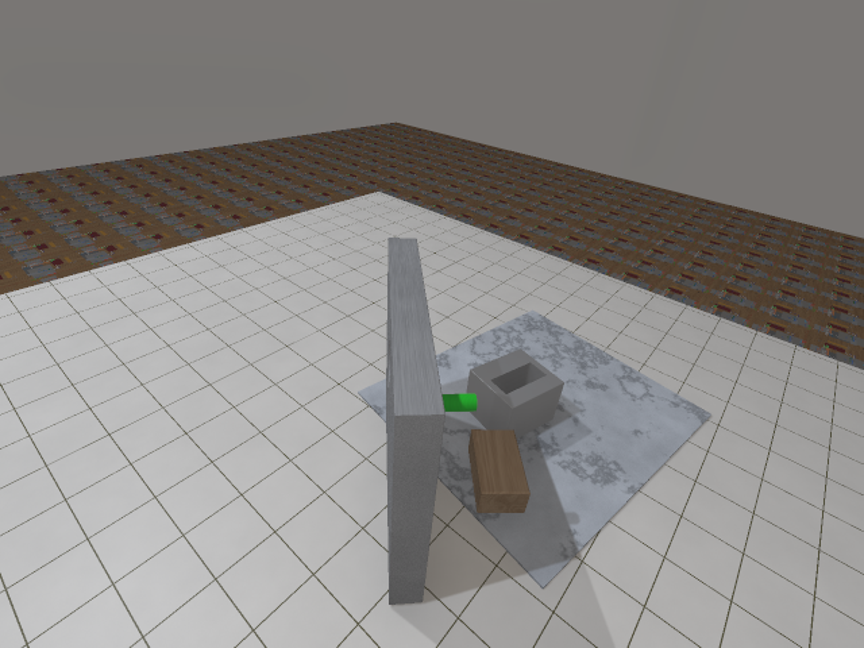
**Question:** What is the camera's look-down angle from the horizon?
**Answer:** Around 34 deg

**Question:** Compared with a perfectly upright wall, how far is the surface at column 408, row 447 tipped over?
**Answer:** Around 0 deg

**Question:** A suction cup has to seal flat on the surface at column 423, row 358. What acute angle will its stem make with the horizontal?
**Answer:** Around 90 deg

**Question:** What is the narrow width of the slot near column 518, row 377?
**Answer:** Around 2.4 cm

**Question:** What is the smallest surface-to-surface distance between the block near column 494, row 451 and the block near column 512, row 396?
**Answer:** Around 0.4 cm

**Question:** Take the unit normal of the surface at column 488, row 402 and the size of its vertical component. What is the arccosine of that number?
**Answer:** Around 90 deg

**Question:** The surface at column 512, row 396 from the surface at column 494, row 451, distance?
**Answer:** Around 5.7 cm

